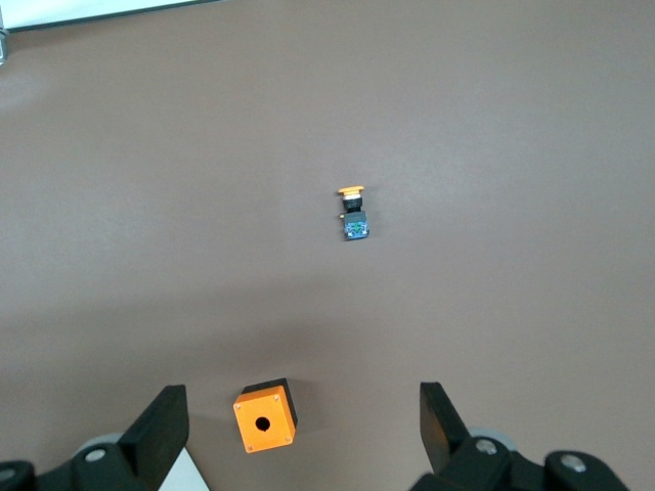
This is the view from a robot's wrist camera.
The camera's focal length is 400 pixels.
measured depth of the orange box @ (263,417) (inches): 23.0
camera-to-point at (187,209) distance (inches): 24.6
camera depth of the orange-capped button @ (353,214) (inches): 23.0
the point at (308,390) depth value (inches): 25.0
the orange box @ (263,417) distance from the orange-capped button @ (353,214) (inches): 13.0
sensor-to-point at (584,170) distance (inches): 23.1
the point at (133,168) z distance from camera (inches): 24.6
